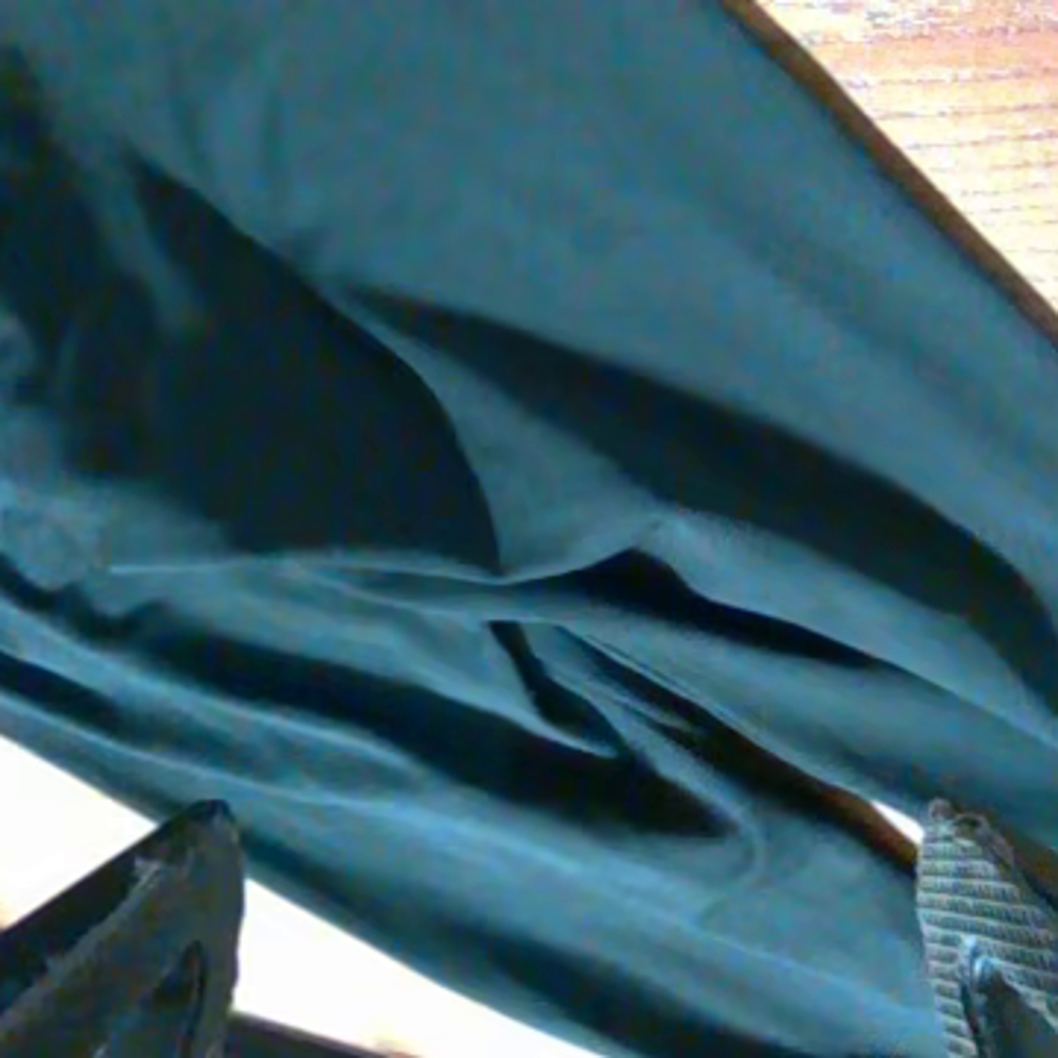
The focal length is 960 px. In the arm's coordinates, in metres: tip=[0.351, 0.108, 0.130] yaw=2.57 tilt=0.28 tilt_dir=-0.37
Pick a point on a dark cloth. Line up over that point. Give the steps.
Dark cloth: pixel (351, 395)
Going straight down, the gripper lands at: (745, 401)
Offset right in the picture ~ -0.096 m
Offset up in the picture ~ -0.007 m
Picture right, in the arm's axes = (cos(yaw), sin(yaw)) = (cos(2.57), sin(2.57)) = (-0.841, 0.541)
Picture up, in the arm's axes = (-sin(yaw), cos(yaw)) = (-0.541, -0.841)
Move = offset right * picture right + offset up * picture up = -0.096 * (-0.841, 0.541) + (-0.007) * (-0.541, -0.841) = (0.085, -0.046) m
New position = tip + move = (0.351, 0.108) + (0.085, -0.046) = (0.436, 0.062) m
Length of the move = sqrt(0.085**2 + (-0.046)**2) = 0.097 m
Lined up before the move (within 0.02 m)? 0.097 >= 0.02, so no
